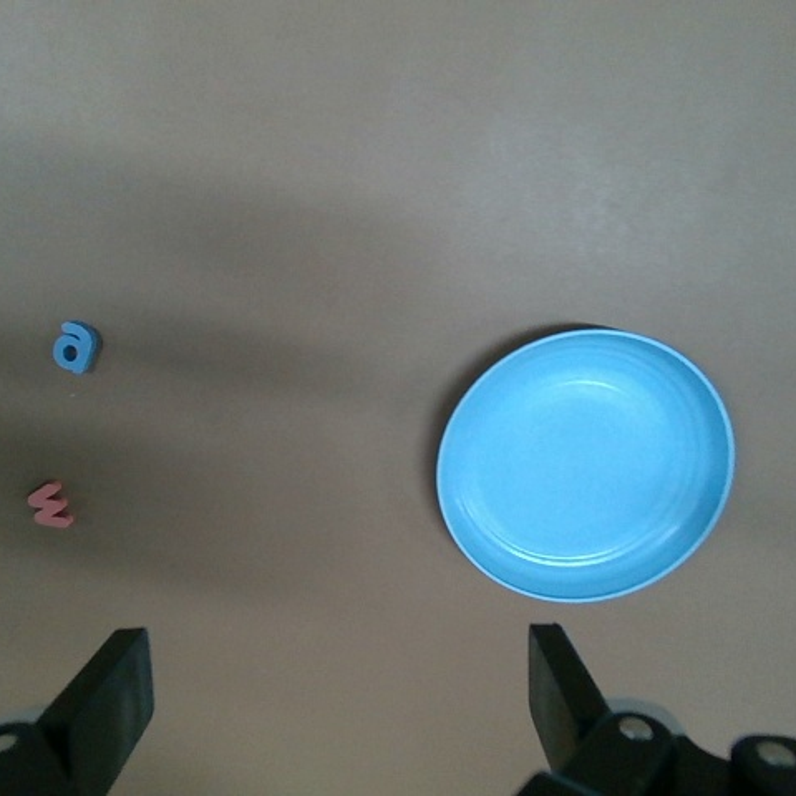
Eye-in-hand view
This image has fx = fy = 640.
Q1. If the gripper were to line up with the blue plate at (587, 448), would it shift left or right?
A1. Right.

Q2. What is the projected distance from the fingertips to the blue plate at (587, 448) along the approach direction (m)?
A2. ~0.282 m.

